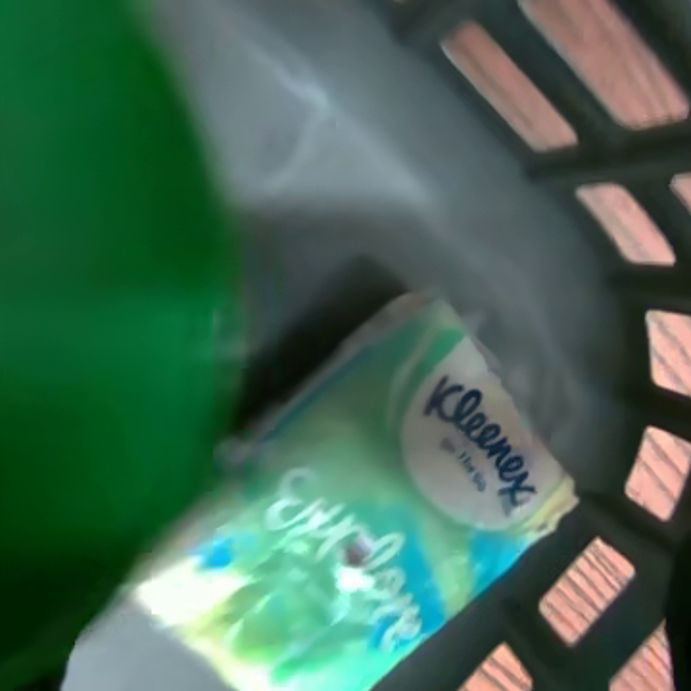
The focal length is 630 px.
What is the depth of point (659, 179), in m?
0.098
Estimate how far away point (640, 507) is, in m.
0.127
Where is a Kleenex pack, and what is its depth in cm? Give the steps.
Position in the image: (384, 507)
Edges: (202, 655), (501, 388)
Apparent size = √((501 - 202)² + (655 - 388)²) = 401 px
Actual size ≈ 7.3 cm
Distance from the camera = focal length · actual size / apparent size = 630 · 7.3 / 401 = 11.5 cm
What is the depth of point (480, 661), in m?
0.135
